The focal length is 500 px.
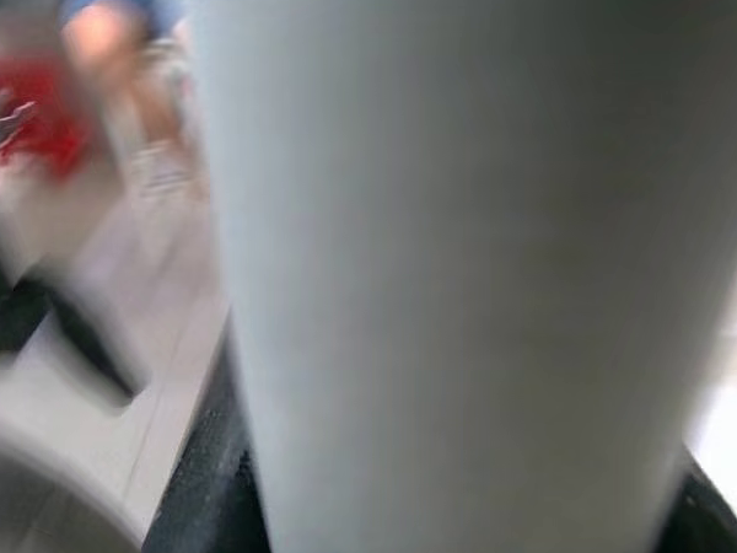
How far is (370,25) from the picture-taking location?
0.041 meters

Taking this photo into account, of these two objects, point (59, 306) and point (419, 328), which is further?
point (59, 306)

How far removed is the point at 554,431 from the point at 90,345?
0.212 metres

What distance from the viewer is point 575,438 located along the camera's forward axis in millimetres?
55

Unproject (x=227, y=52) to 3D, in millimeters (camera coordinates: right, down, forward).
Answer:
(-13, -21, 45)

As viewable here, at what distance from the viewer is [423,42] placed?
4.0cm

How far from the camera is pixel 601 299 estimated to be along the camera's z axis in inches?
1.86

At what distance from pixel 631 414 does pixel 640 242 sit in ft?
0.067

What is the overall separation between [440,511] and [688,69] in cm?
5.2

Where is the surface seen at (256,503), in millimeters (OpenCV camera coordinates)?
(-14, 28, 61)

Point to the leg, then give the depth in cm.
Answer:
(467, 259), 4.7 cm

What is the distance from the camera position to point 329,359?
0.053 meters

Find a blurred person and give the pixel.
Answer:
(96,38)

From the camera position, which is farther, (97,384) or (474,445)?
(97,384)

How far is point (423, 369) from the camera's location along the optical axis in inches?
2.03

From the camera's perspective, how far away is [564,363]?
0.051 metres

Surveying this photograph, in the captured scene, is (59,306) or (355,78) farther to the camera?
(59,306)

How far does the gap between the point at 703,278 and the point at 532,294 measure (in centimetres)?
1.6

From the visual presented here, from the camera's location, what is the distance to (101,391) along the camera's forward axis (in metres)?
0.220
